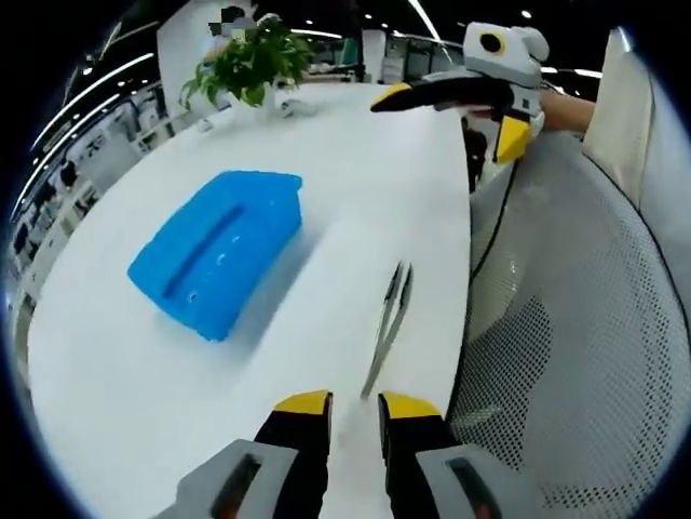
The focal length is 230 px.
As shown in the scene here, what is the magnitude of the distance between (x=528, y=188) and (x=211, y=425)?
389mm

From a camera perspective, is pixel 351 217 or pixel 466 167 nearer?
pixel 351 217

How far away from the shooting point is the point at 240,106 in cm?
45.6

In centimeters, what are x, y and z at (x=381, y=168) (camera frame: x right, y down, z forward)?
(3.5, -17.1, 31.5)

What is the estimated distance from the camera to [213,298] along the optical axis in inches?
5.33

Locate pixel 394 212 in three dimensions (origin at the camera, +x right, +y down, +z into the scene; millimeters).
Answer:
(41, -79, 252)

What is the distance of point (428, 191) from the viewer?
283 millimetres

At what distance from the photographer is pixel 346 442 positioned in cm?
12.2

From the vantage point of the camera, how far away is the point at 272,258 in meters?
0.202

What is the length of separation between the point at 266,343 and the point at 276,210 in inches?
4.37

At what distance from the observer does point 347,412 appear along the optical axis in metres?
0.135

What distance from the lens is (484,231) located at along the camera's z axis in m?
0.251

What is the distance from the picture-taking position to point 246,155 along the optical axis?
14.09 inches

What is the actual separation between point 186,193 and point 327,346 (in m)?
0.366

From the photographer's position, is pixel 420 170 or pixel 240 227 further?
pixel 420 170

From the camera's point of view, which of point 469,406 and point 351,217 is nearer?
point 469,406

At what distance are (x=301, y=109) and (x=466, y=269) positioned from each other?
63.8 centimetres
